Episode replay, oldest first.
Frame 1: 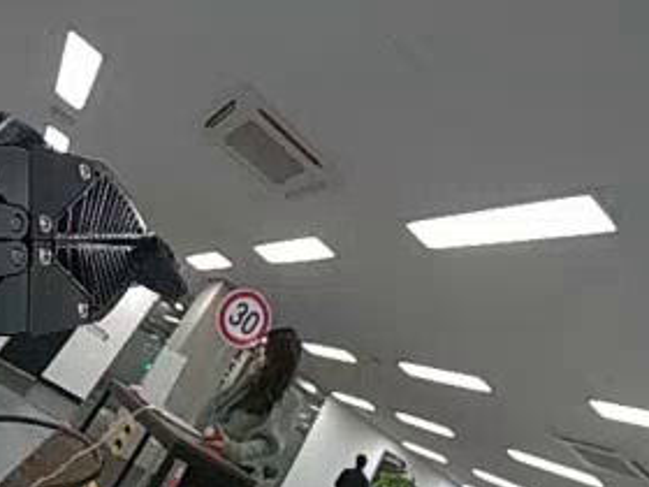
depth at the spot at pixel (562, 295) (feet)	10.7
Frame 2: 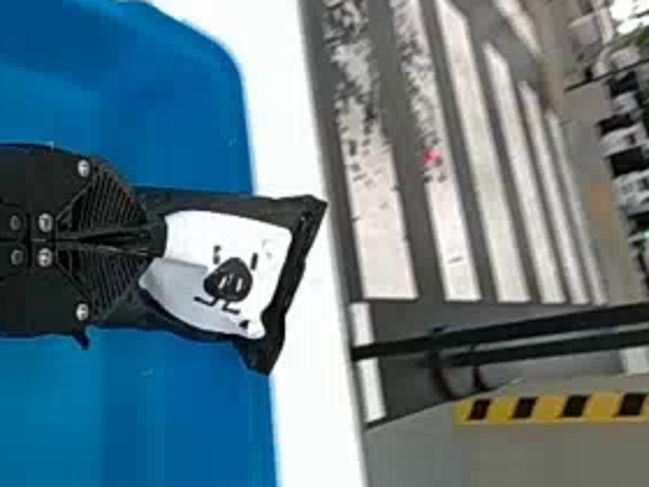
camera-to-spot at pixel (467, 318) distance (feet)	8.6
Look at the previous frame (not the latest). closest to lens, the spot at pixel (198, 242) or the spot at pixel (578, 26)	spot at pixel (578, 26)
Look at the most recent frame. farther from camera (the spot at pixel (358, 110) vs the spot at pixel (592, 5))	spot at pixel (592, 5)
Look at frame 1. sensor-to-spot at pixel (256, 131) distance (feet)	11.2
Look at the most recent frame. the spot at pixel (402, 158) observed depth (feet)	8.1
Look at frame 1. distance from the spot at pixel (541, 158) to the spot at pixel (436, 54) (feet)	2.3
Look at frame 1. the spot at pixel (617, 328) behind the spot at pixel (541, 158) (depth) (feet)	2.7
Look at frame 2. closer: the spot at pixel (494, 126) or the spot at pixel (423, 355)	spot at pixel (423, 355)
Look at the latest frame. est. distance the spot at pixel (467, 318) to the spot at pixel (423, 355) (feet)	1.8
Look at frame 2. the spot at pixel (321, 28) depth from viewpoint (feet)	7.1
